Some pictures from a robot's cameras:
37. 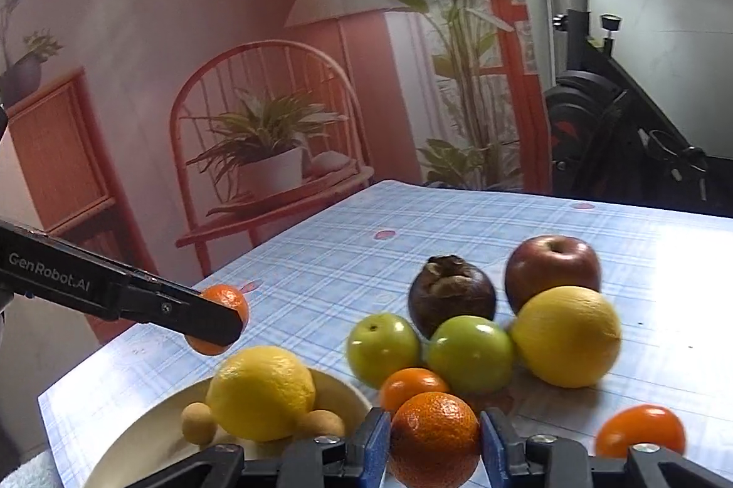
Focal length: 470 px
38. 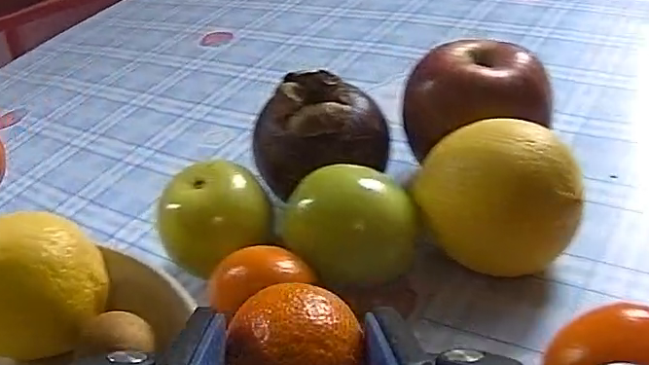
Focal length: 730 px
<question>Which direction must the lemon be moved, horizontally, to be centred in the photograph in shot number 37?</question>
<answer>left</answer>
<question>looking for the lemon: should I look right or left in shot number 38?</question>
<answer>right</answer>
